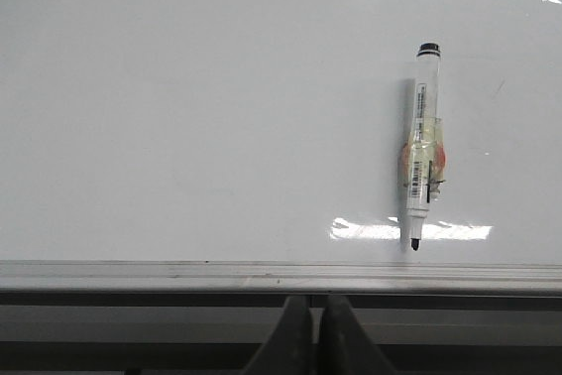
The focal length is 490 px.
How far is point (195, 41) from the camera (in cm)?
34.9
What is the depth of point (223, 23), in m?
0.35
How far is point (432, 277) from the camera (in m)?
0.33
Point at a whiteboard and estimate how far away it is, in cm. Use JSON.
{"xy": [192, 116], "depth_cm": 33.8}
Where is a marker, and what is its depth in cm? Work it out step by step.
Position in the image: (421, 187)
Opposite edges: (408, 145), (436, 146)
Span in the image = sqrt((436 - 408)^2 + (146 - 145)^2) = 28 px
True span: about 1.8 cm
Depth = focal length * true span / span in the image = 490 * 1.8 / 28 = 31.5 cm
